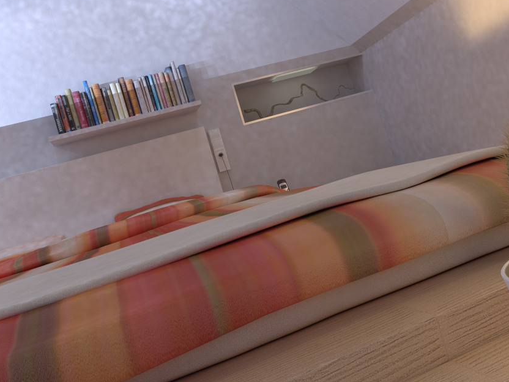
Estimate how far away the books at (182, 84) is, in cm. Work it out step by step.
Edges: (170, 62), (194, 101)
True size ~ 29.3 cm
Apparent size = sqrt((194 - 170)**2 + (101 - 62)**2) = 46 px
Focal length ~ 540 px
Distance = focal length * true size / apparent size = 540 * 29.3 / 46 = 344.0 cm
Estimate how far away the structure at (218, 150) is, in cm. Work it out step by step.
Edges: (212, 129), (225, 170)
True size ~ 29.0 cm
Apparent size = sqrt((225 - 212)**2 + (170 - 129)**2) = 43 px
Distance = focal length * true size / apparent size = 540 * 29.0 / 43 = 364.2 cm
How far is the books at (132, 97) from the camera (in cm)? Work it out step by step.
Edges: (122, 77), (139, 114)
True size ~ 25.3 cm
Apparent size = sqrt((139 - 122)**2 + (114 - 77)**2) = 41 px
Distance = focal length * true size / apparent size = 540 * 25.3 / 41 = 333.2 cm
